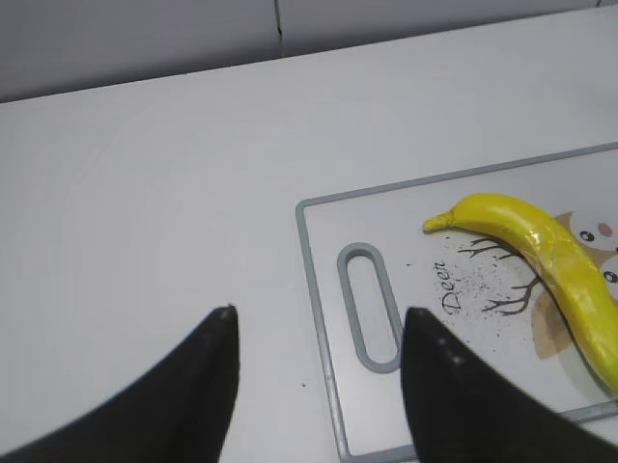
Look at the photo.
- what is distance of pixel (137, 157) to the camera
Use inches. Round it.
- The depth is 20 in.
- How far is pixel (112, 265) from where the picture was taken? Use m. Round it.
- Around 0.44 m.
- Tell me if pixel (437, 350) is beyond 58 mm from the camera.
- Yep
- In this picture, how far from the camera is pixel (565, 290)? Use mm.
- Its depth is about 356 mm.
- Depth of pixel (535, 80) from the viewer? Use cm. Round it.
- Maybe 52 cm.
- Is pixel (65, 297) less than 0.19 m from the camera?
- Nope
